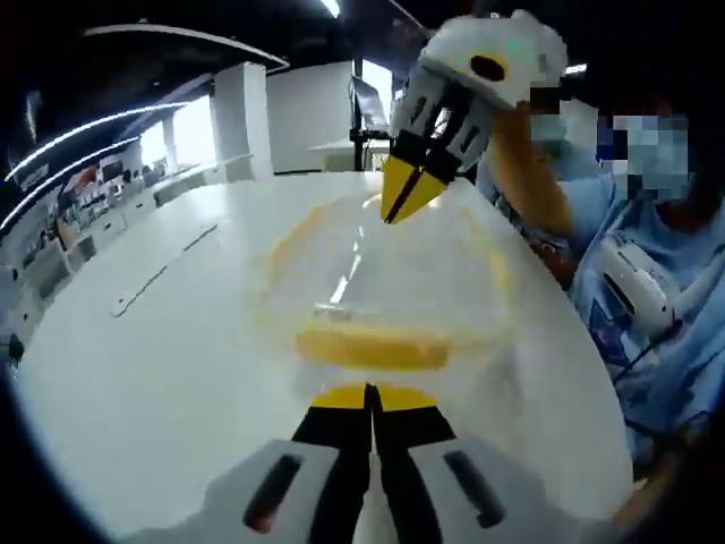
Can you estimate how far pixel column 196, row 130 is from pixel column 272, row 82? Measure in meters. Leave out the unit.
Answer: 1.73
Figure out whether pixel column 315, row 69 or pixel column 300, row 158 is nearer the camera.
Answer: pixel column 315, row 69
Compute the depth of pixel column 313, row 121 in camera coordinates. Measure in meters. Leave out the unit.
Answer: 3.47
Quick one: depth of pixel column 272, row 82? Measure in meters. Leave out the unit.
Answer: 2.94
Give the depth of pixel column 205, row 180 relative to the camera. Measure in meters. Leave out the unit.
Answer: 3.26
Compute the depth of pixel column 195, row 166 in camera coordinates. Measure in meters. Leave out the unit.
Answer: 3.45
Give me the depth of pixel column 196, row 130. Measure in meters. Leave out the unit.
Answer: 3.07
